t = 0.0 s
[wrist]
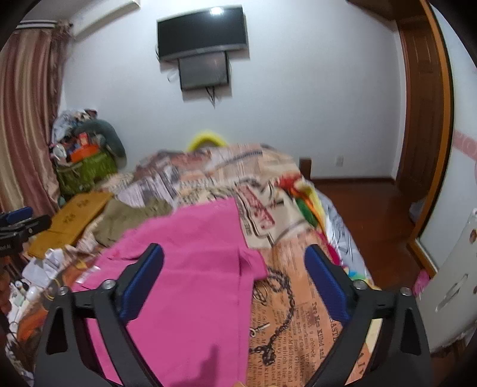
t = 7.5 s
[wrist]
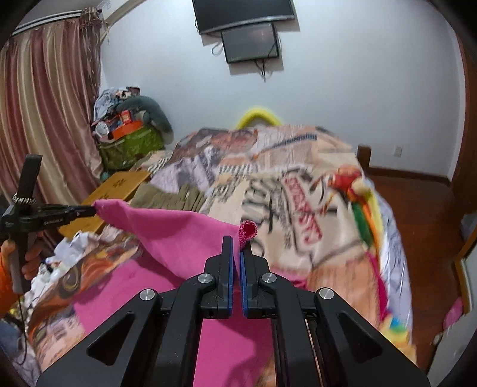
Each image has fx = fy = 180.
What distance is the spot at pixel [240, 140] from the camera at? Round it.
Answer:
0.73 metres
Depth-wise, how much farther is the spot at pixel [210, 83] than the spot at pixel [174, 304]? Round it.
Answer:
1.26 metres
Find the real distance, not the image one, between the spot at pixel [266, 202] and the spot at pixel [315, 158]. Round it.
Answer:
0.24 metres
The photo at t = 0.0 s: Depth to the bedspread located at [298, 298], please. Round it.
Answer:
0.27 metres
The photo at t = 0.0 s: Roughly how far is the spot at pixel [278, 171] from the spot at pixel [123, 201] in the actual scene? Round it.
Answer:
0.61 metres
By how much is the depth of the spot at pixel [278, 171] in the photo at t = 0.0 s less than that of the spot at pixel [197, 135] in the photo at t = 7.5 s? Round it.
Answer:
0.19 metres
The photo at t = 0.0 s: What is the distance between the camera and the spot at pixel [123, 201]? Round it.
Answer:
0.65 metres
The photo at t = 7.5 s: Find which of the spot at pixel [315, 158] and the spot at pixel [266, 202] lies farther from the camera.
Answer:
the spot at pixel [315, 158]
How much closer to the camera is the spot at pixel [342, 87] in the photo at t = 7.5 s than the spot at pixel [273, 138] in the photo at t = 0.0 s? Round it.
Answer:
0.53 metres
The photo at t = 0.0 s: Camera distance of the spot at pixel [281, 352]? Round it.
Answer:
0.19 metres
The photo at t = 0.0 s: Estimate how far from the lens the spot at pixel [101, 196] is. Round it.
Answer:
0.80 metres
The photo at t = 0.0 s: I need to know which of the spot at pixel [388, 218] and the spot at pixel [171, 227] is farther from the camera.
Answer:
the spot at pixel [388, 218]
